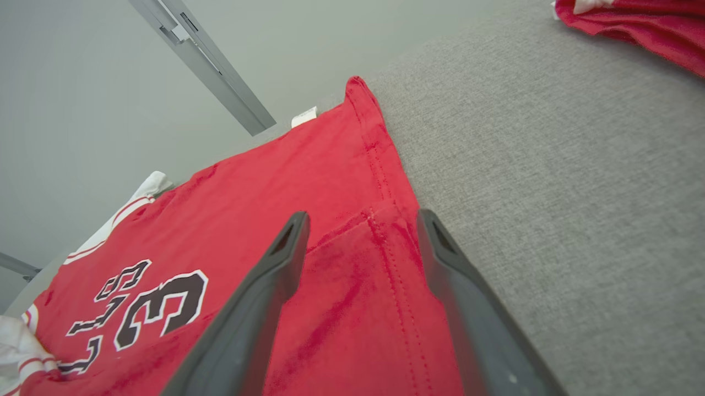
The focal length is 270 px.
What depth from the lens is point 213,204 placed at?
235mm

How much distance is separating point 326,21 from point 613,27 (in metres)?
0.474

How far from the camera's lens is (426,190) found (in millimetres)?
149

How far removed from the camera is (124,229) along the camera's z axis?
281 millimetres

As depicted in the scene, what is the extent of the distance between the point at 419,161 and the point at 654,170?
0.102 meters

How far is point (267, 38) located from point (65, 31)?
365mm

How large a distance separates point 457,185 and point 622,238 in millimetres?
67

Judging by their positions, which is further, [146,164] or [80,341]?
[146,164]

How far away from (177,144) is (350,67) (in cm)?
45.1

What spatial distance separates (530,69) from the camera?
0.569 ft

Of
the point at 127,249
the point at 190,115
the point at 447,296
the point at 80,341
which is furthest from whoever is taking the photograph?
the point at 190,115

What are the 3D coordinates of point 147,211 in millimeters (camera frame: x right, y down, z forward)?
(-217, 14, 281)

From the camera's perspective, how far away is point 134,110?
0.579m

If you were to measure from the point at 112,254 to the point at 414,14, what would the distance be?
603mm

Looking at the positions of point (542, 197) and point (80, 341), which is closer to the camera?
point (542, 197)

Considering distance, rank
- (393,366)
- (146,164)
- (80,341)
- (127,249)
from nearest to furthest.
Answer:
(393,366) < (80,341) < (127,249) < (146,164)

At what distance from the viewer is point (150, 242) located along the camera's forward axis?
0.245 meters

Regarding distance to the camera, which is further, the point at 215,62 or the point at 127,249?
the point at 215,62

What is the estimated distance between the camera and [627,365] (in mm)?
79

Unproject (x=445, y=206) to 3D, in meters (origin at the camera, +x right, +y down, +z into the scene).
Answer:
(0.046, 0.004, 0.137)

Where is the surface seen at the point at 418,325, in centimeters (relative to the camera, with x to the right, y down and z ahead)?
(2.5, 4.9, 10.3)

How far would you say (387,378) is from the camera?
3.84 inches

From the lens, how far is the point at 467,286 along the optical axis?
0.072 meters
